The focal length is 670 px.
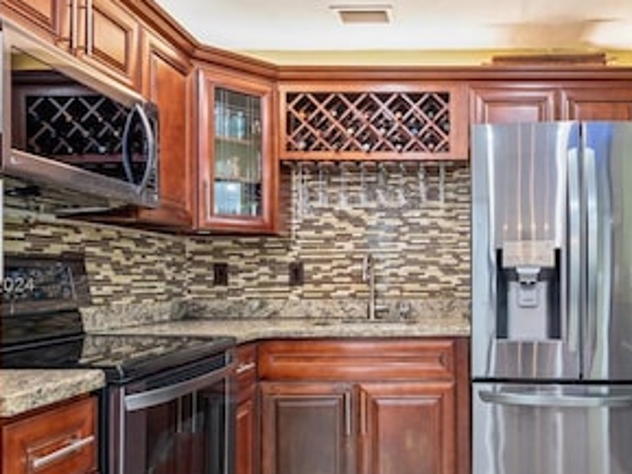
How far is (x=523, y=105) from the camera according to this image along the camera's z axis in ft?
10.8

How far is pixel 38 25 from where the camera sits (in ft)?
7.37

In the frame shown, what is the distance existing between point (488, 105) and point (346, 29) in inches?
33.6

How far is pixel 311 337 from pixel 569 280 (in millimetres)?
1181

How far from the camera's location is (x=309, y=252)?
3.80 metres

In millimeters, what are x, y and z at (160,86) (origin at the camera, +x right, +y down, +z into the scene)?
(-614, -619, 3055)

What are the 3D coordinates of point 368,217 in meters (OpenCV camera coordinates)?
(0.30, -0.10, 3.75)

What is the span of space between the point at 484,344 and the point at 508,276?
303 mm

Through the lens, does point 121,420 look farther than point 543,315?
No

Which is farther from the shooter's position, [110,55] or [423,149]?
[423,149]

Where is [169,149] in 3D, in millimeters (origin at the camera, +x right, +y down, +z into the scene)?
(-593, -363, 3093)

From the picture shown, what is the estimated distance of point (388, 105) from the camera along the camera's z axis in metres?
3.49

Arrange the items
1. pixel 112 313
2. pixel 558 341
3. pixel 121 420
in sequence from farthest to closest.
pixel 112 313 → pixel 558 341 → pixel 121 420

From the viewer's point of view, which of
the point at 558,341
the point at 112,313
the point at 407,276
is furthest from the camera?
the point at 407,276

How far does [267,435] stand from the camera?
3091 millimetres

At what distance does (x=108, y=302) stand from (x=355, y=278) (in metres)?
1.26

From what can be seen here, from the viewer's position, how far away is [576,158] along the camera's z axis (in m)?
2.62

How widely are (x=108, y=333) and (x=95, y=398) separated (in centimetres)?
123

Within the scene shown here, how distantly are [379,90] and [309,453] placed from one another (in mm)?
1810

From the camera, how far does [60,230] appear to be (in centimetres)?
281

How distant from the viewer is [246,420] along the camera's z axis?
118 inches

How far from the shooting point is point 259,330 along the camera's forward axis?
3.17 m

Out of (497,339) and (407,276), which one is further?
(407,276)
